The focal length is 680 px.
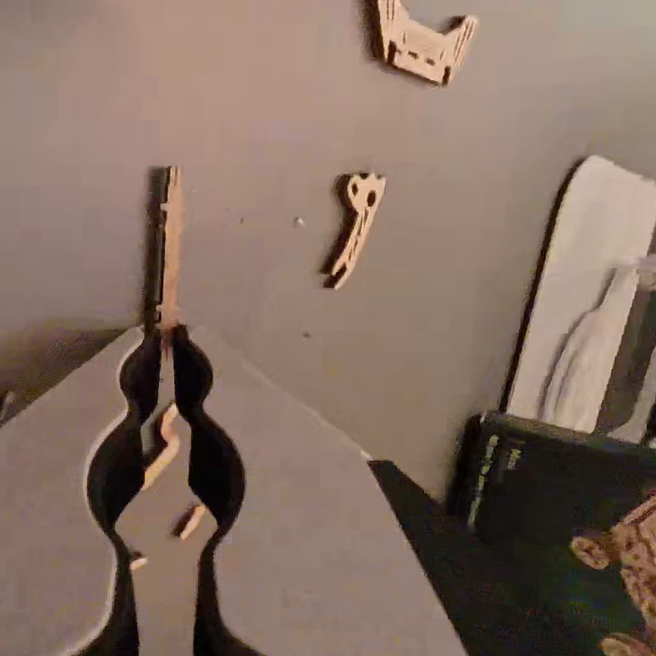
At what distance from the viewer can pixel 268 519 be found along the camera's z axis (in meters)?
0.084

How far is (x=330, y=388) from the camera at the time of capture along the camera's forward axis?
8.73 inches

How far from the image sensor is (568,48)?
12.28 inches

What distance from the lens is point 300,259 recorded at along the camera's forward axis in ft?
0.637

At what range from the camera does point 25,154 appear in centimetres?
11.7

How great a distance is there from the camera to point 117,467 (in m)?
0.095

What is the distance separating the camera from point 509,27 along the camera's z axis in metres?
0.266

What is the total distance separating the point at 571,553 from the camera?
307mm

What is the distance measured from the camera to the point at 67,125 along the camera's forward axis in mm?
123
